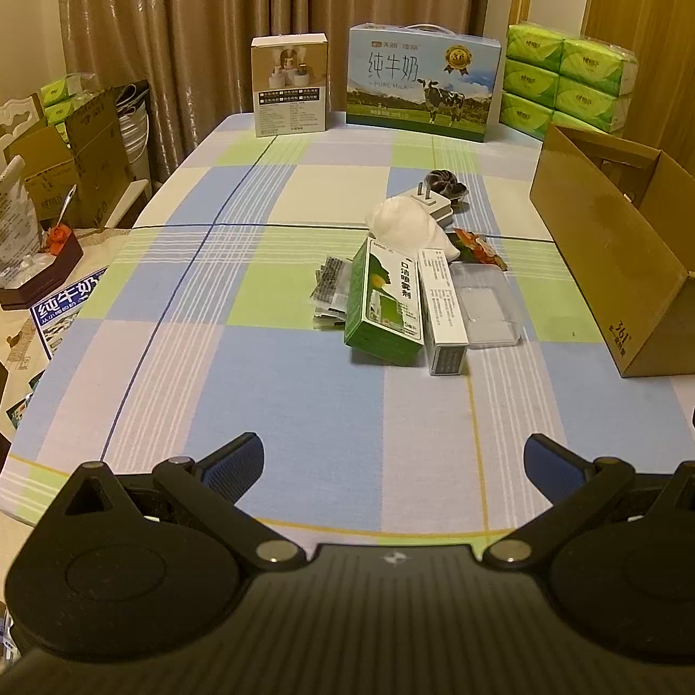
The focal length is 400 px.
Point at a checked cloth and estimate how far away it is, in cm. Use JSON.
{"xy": [276, 375], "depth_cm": 31.0}
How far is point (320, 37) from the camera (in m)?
0.54
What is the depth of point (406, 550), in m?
0.06
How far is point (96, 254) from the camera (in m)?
0.81
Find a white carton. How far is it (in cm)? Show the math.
Pixel: (444, 310)
Opposite edges: (424, 313), (460, 310)
Size in the image = √((460 - 424)² + (313 - 310)²) = 36 px
Real size ≈ 3.1 cm
Distance from the camera = focal length · real size / size in the image = 400 · 3.1 / 36 = 34.4 cm
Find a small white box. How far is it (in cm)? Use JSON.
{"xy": [290, 83], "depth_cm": 56.8}
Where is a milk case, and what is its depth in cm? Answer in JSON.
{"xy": [424, 85], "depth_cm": 61.1}
